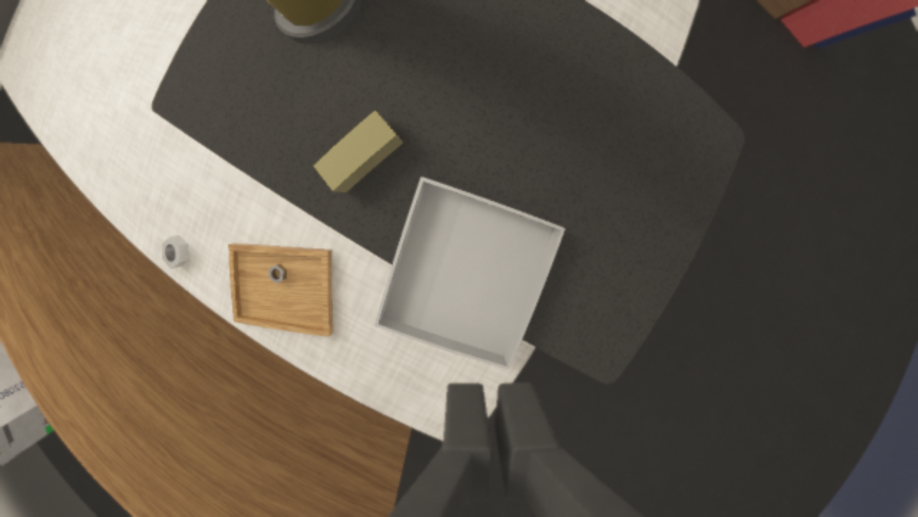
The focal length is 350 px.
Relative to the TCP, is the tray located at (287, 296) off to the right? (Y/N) N.
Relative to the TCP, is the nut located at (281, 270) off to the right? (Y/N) N.
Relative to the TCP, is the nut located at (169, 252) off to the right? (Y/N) N.
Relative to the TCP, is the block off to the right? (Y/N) N.
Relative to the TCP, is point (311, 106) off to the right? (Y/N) N.
